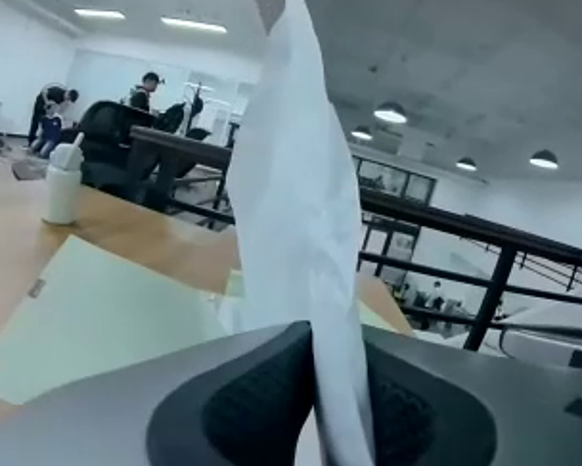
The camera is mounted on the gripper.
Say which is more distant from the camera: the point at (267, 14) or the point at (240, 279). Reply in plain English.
Out of the point at (267, 14) and the point at (240, 279), the one further from the camera is the point at (267, 14).
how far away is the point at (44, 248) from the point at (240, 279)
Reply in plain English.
As the crow flies, the point at (240, 279) to the point at (44, 248) is 39.8 centimeters.
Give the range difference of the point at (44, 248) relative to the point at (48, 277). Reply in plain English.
The depth of the point at (44, 248) minus the depth of the point at (48, 277) comes out to 14.8 centimeters.
